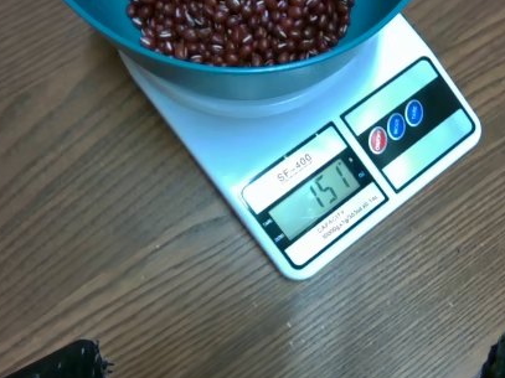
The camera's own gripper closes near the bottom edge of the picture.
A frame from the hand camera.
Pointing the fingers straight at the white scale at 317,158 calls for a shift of 0.4 in to the right and 0.2 in up.
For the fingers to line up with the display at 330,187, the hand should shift 0.7 in to the right.
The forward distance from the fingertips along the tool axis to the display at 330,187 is 5.6 in.
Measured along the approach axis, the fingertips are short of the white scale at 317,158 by 5.9 in.
